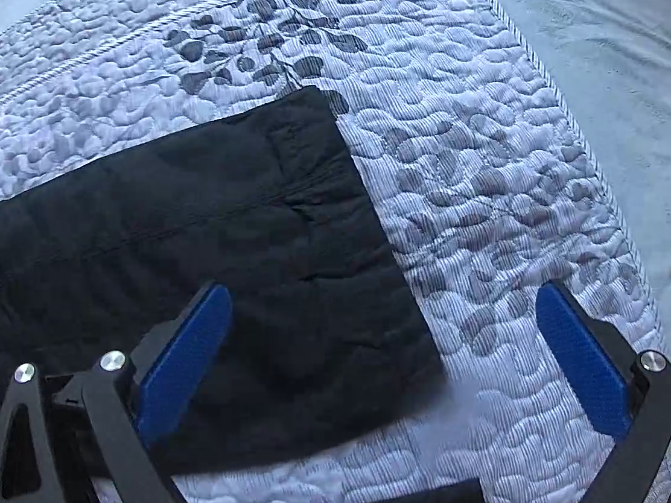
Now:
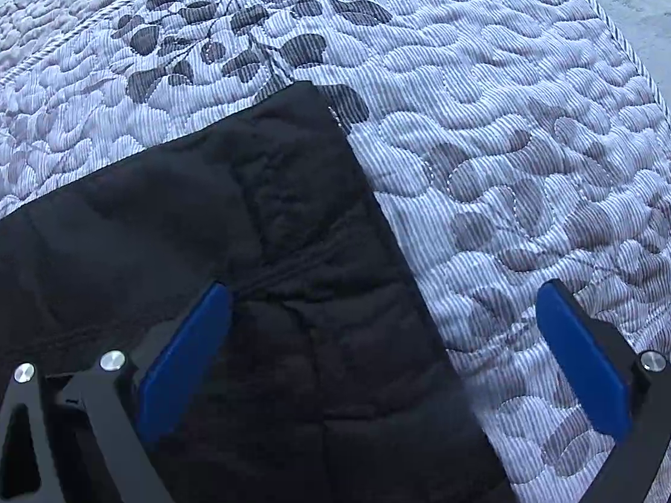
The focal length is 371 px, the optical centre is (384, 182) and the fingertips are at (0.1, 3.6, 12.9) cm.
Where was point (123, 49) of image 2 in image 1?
[174, 55]
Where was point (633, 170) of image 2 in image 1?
[528, 150]
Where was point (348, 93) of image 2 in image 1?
[336, 96]
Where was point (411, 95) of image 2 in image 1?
[376, 98]
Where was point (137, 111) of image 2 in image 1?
[190, 100]
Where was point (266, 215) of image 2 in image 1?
[287, 157]
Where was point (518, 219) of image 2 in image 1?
[439, 174]
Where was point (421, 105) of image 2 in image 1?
[382, 104]
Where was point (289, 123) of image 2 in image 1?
[304, 107]
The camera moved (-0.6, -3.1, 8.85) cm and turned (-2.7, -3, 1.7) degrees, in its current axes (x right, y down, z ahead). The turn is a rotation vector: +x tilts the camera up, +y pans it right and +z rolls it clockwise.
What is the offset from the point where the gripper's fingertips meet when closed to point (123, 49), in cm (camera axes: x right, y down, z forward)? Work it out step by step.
In image 1: (174, 55)
Lens distortion: too large to triangulate
Depth by eye ≈ 16.5 cm
Right of the camera ≈ -15.1 cm
Down from the camera ≈ -7.7 cm
Offset = (right, down, depth) − fingertips = (-15.1, -7.7, 16.5) − (0.1, 3.6, 12.9) = (-15.2, -11.3, 3.6) cm
Is that point where the fingertips would close? no
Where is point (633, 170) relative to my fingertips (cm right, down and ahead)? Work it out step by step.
In image 1: (528, 150)
Lens distortion: too large to triangulate
Depth by eye ≈ 14.7 cm
Right of the camera ≈ 11.8 cm
Down from the camera ≈ -0.5 cm
Offset = (right, down, depth) − fingertips = (11.8, -0.5, 14.7) − (0.1, 3.6, 12.9) = (11.7, -4.1, 1.8) cm
Is that point where the fingertips would close? no
